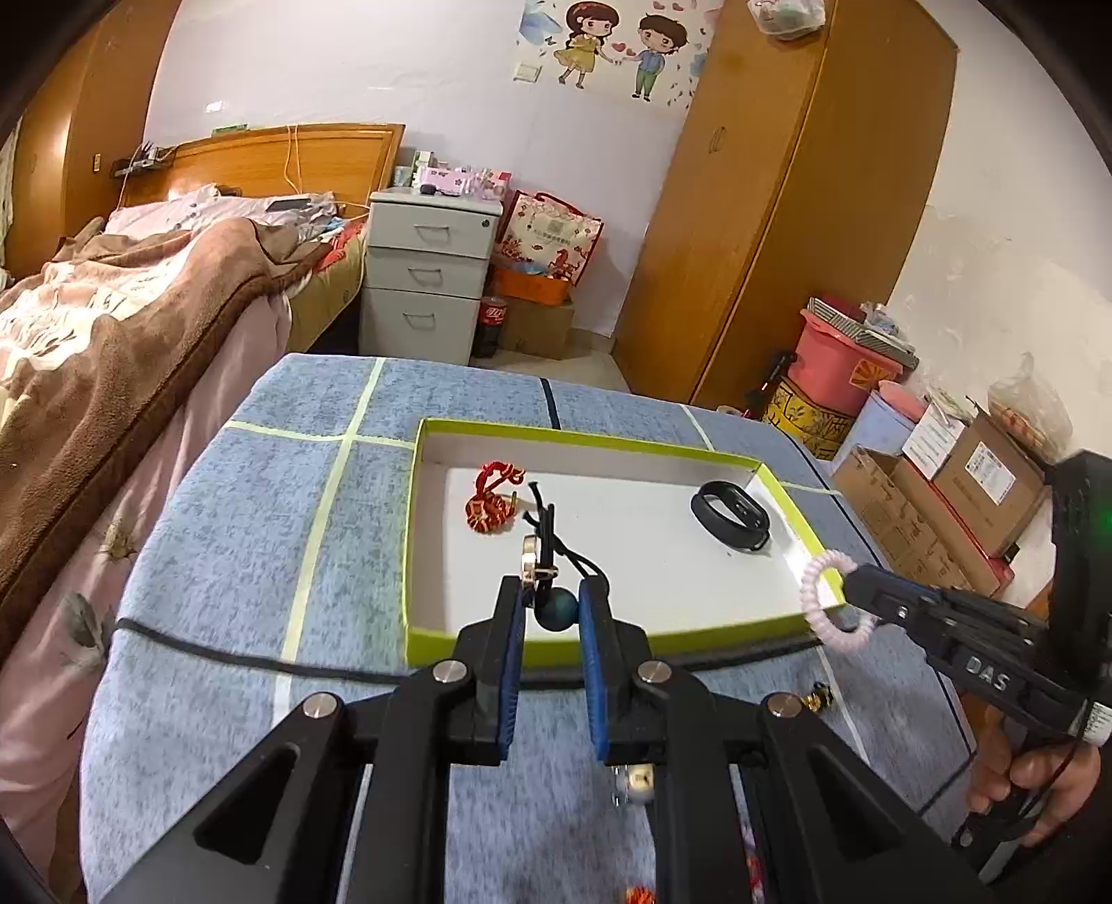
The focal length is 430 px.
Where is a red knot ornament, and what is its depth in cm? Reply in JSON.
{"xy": [494, 505], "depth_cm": 25.1}
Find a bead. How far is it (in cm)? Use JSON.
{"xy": [636, 776], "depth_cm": 14.5}
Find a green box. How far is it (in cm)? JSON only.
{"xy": [463, 580], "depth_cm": 21.3}
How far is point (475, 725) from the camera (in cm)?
6.3
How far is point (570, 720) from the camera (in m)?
0.170
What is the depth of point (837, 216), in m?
0.780
